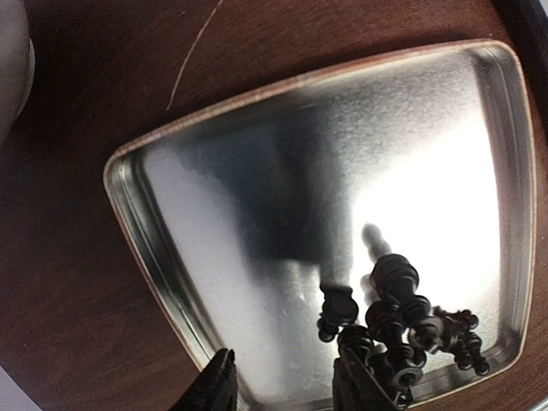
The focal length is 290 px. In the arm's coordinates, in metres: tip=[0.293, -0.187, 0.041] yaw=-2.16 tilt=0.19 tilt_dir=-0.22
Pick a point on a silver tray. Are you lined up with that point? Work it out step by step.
Silver tray: at (244, 201)
Spot straight below the gripper: (289, 314)
Error right in the image ≈ -0.019 m
Error up in the image ≈ 0.051 m
Image right, in the arm's axes = (cos(yaw), sin(yaw)) = (cos(-2.16), sin(-2.16)) = (-0.556, -0.831)
Image up, in the arm's axes = (-sin(yaw), cos(yaw)) = (0.831, -0.556)
Move = error right * image right + error up * image up = -0.019 * (-0.556, -0.831) + 0.051 * (0.831, -0.556) = (0.053, -0.013) m
Target = tip + move = (0.293, -0.187) + (0.053, -0.013) = (0.346, -0.200) m
Distance to move = sqrt(0.053^2 + (-0.013)^2) = 0.055 m
Lined up (within 0.02 m)? 0.055 >= 0.02, so no
